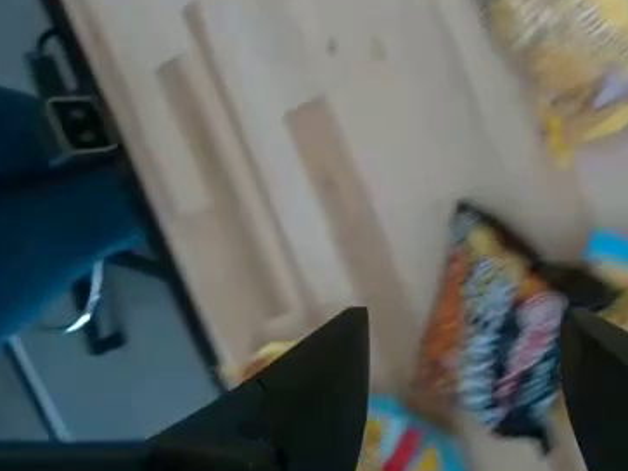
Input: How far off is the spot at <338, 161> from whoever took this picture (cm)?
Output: 39.8
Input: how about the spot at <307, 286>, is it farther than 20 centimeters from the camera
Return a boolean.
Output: true
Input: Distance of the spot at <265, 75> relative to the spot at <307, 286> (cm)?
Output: 15.6
